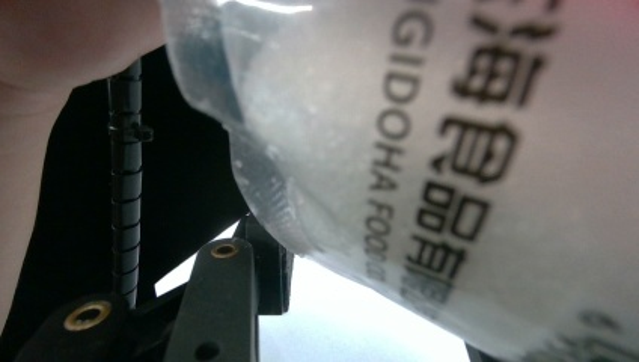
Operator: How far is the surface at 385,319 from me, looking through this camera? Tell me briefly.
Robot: 24.7 centimeters, roughly.
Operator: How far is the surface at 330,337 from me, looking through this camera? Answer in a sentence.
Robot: Its depth is about 25.5 centimeters.
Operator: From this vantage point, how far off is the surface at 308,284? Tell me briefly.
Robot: About 30.2 centimeters.
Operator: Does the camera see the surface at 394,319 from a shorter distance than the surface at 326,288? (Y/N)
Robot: Y
